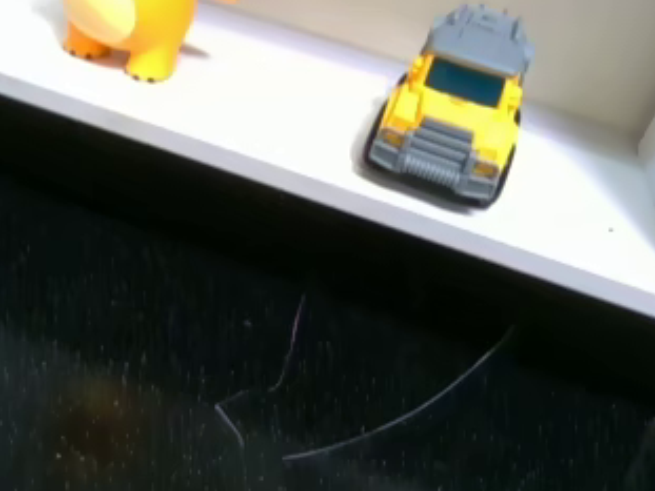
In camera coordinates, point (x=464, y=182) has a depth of 29 cm.
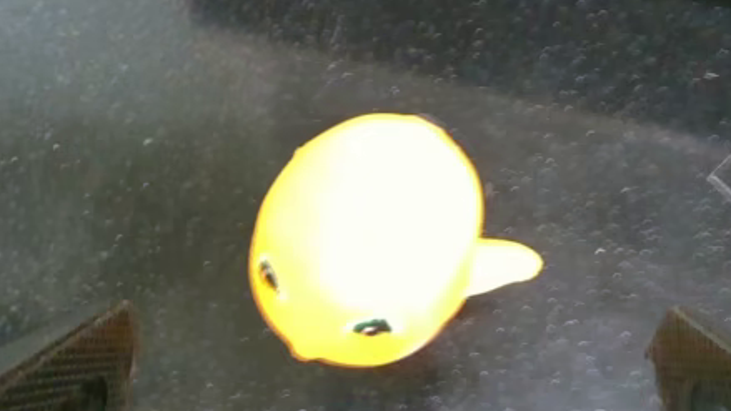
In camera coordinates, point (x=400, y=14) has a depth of 31 cm.
